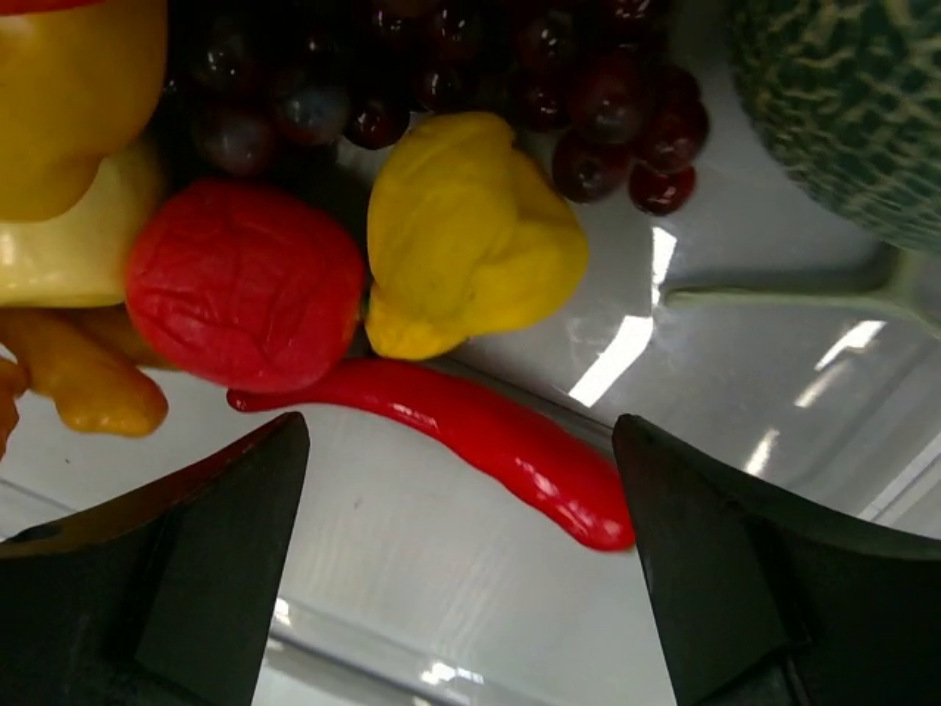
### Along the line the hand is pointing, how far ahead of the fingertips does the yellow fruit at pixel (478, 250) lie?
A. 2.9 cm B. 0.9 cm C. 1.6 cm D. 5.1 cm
A

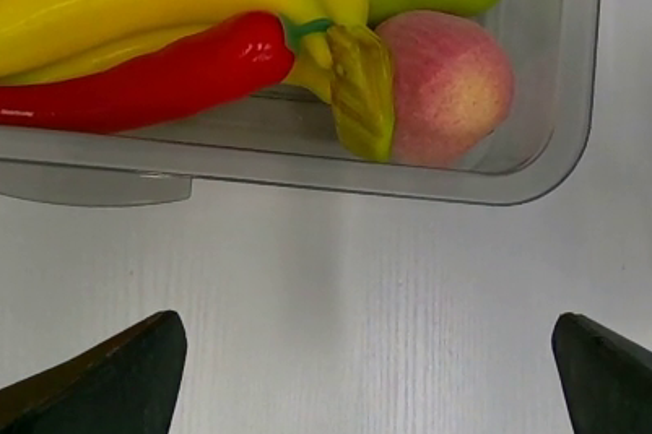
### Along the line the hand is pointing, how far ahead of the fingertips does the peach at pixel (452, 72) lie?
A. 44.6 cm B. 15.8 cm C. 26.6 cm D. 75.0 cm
B

